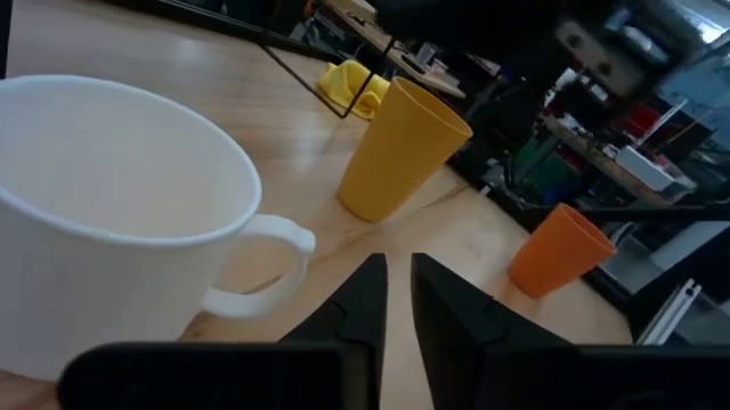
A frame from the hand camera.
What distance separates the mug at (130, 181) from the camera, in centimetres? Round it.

Looks like 16 centimetres.

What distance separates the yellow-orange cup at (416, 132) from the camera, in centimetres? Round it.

Looks like 30 centimetres.

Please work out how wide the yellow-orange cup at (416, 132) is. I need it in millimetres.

Something like 70 millimetres.

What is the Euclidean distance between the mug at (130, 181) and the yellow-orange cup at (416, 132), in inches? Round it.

The distance is about 8 inches.

